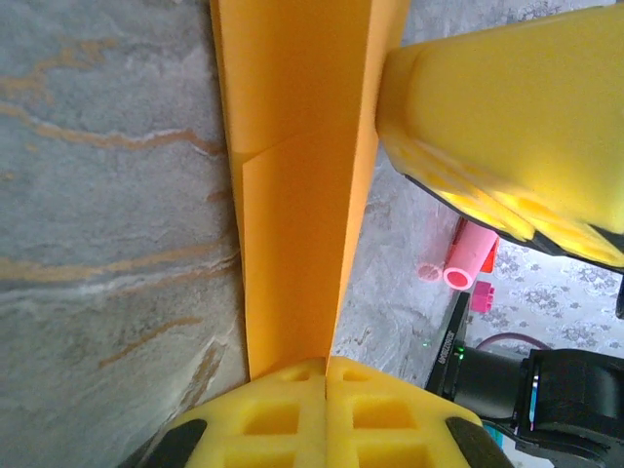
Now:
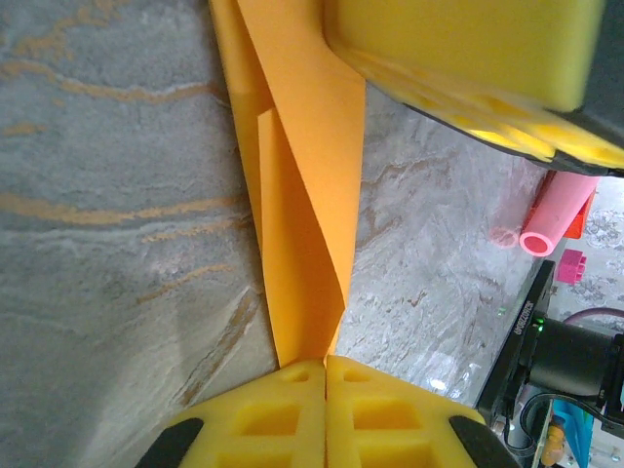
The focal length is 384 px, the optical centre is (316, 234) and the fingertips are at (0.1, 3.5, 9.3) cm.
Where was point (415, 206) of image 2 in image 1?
[363, 247]
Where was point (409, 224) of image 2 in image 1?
[358, 265]
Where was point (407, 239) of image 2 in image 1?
[355, 279]
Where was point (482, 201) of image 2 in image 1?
[415, 240]
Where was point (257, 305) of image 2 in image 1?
[221, 357]
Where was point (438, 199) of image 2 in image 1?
[381, 240]
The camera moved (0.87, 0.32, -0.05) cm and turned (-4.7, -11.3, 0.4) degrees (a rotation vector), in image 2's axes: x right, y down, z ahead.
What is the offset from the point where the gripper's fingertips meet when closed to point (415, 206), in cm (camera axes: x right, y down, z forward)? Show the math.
In image 1: (363, 247)
Lens distortion: small
Without the rotation = (363, 247) rotated by (4.7, 11.3, -0.4) degrees = (443, 215)
Shift in x = 443 − 415 = 28 px
Pixels from centre = 443 − 316 = 127 px
Depth = (focal length × move right − pixels from centre × move ahead) / shift = (384 × 0.87 − 127 × (-0.05)) / 28 = (334.08 − (-6.35)) / 28 = 340.43 / 28 = 12.2 cm
Right of the camera = (x − centre x) × depth / focal length = (415 − 316) × 12.2 / 384 = 3.1 cm
Down from the camera = (y − centre y) × depth / focal length = (206 − 234) × 12.2 / 384 = -0.9 cm
From the fingertips = (right, down, depth) − fingertips = (3.1, -0.9, 12.2) − (0.1, 3.5, 9.3) = (3.0, -4.4, 2.9) cm
Between the fingers? no
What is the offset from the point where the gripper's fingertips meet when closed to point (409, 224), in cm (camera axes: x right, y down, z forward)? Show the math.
In image 1: (358, 265)
Lens distortion: small
Without the rotation = (358, 265) rotated by (4.7, 11.3, -0.4) degrees = (437, 233)
Shift in x = 437 − 409 = 28 px
Pixels from centre = 437 − 316 = 121 px
Depth = (focal length × move right − pixels from centre × move ahead) / shift = (384 × 0.87 − 121 × (-0.05)) / 28 = (334.08 − (-6.05)) / 28 = 340.13 / 28 = 12.1 cm
Right of the camera = (x − centre x) × depth / focal length = (409 − 316) × 12.1 / 384 = 2.9 cm
Down from the camera = (y − centre y) × depth / focal length = (224 − 234) × 12.1 / 384 = -0.3 cm
From the fingertips = (right, down, depth) − fingertips = (2.9, -0.3, 12.1) − (0.1, 3.5, 9.3) = (2.8, -3.8, 2.8) cm
Between the fingers? no
